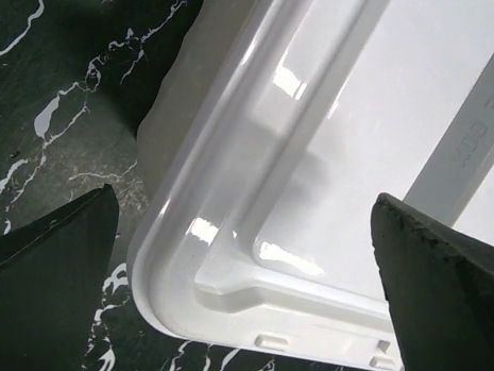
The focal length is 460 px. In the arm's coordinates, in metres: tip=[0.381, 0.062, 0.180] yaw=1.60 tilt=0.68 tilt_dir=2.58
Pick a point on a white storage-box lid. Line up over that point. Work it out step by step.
White storage-box lid: at (445, 24)
Spot straight below the gripper: (232, 187)
Error right in the image ≈ 0.084 m
Error up in the image ≈ 0.052 m
Image right, in the arm's axes = (cos(yaw), sin(yaw)) = (cos(1.60), sin(1.60)) = (-0.029, 1.000)
Image up, in the arm's axes = (-sin(yaw), cos(yaw)) = (-1.000, -0.029)
Move = error right × image right + error up × image up = 0.084 × (-0.029, 1.000) + 0.052 × (-1.000, -0.029) = (-0.054, 0.082) m
Goal = tip + move = (0.381, 0.062) + (-0.054, 0.082) = (0.327, 0.144) m
Length of the move = √((-0.054)² + 0.082²) = 0.098 m
Lined up already (within 0.02 m)? 0.098 ≥ 0.02, so no
